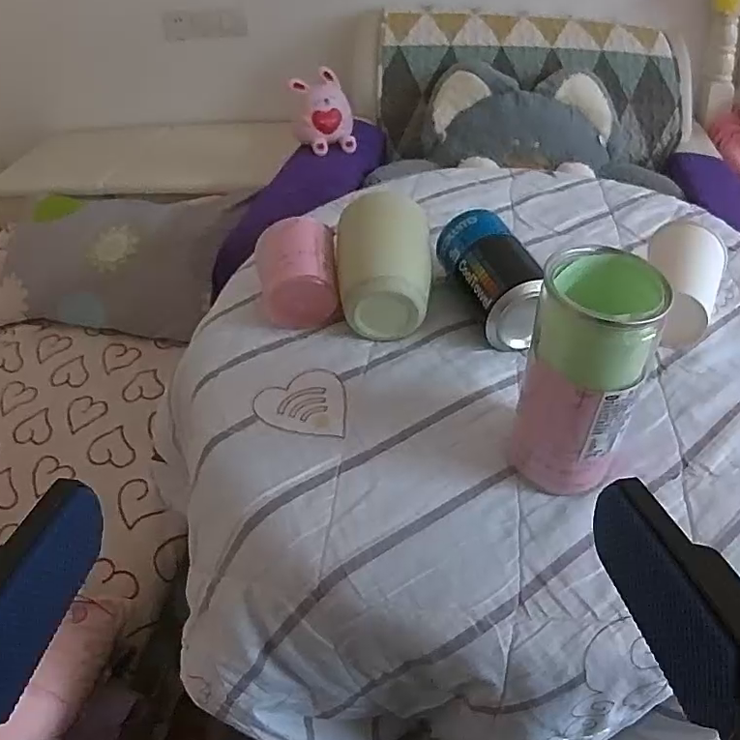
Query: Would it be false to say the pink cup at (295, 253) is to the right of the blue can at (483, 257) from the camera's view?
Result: yes
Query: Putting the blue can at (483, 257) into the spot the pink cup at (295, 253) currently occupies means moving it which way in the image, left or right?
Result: left
